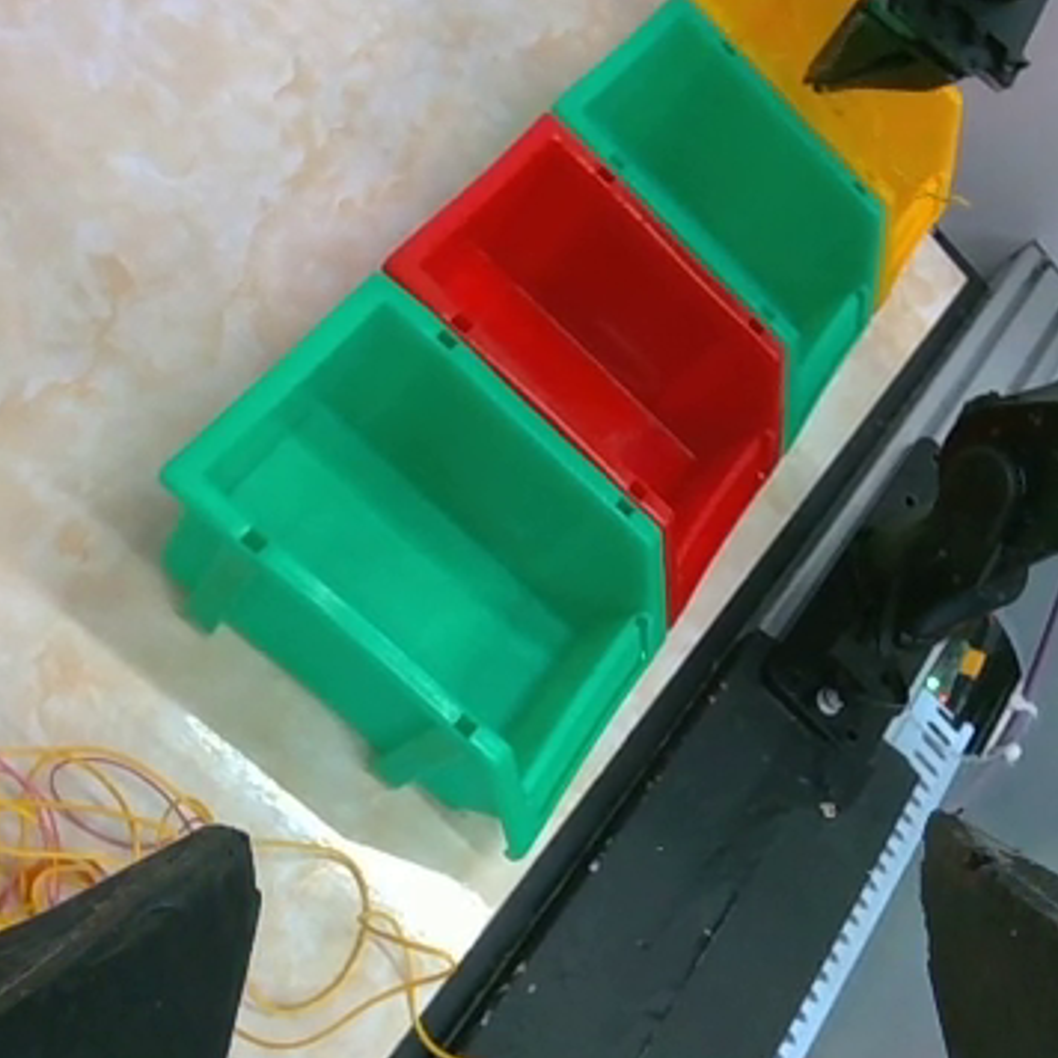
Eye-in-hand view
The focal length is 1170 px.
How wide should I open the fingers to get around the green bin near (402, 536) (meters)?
0.180 m
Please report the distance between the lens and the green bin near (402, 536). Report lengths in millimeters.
477 mm
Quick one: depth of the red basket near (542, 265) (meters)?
0.526 m
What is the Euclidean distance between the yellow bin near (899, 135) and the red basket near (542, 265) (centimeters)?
25.8 cm
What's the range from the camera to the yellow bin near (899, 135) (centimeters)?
64.5 cm
